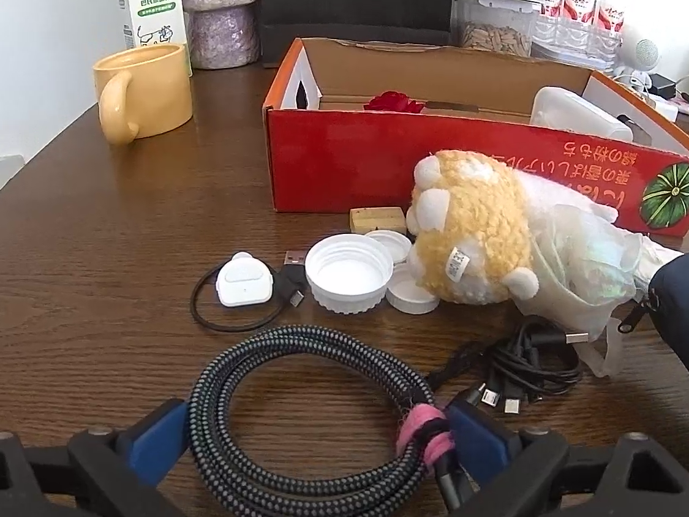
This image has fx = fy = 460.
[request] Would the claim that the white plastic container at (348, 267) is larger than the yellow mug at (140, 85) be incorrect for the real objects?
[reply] yes
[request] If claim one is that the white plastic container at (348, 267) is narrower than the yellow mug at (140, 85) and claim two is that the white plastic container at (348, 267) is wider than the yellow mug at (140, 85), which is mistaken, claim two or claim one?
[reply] claim two
